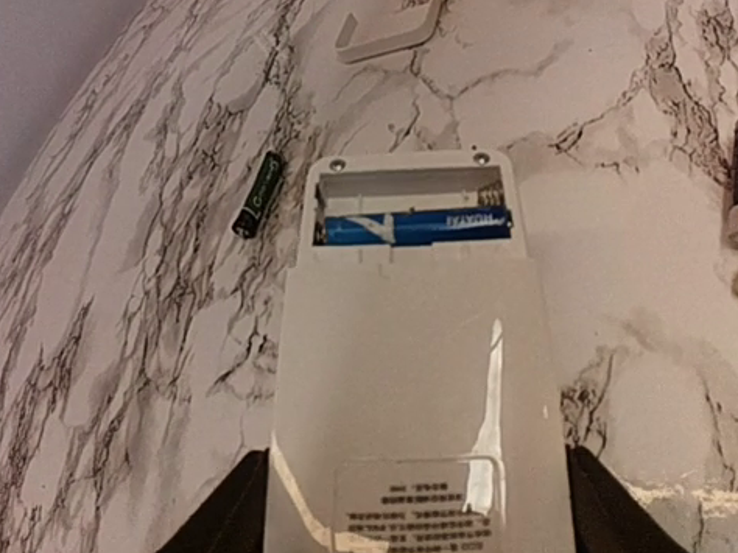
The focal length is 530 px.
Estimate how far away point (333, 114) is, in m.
0.247
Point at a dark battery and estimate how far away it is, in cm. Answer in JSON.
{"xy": [245, 225], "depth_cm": 21.8}
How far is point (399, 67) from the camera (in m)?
0.246
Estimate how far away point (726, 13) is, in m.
0.174
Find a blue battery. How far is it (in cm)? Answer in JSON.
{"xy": [488, 223], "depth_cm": 11.8}
